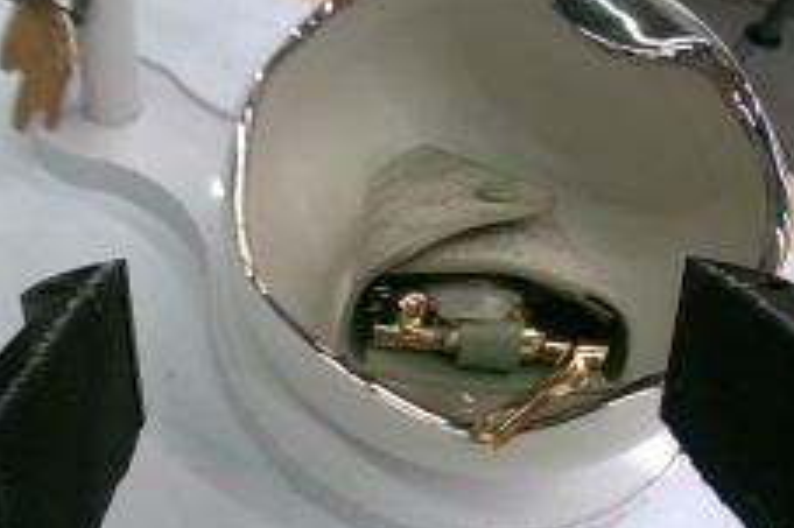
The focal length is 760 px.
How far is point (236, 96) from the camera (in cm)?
29.6
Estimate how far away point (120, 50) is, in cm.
24.6
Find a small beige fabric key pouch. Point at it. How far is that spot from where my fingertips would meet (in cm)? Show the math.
Where the fingertips would meet: pixel (401, 393), depth ≈ 11.2 cm
Small beige fabric key pouch: pixel (470, 246), depth ≈ 17.0 cm
Forward = object depth - fingertip depth = 17.0 - 11.2 = 5.8 cm
Right of the fingertips ≈ 2.0 cm
Down from the fingertips ≈ -2.9 cm
Straight-line distance = sqrt(forward^2 + right^2 + down^2) = sqrt(5.8^2 + 2.0^2 + (-2.9)^2) = 6.8 cm
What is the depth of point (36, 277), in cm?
24.3
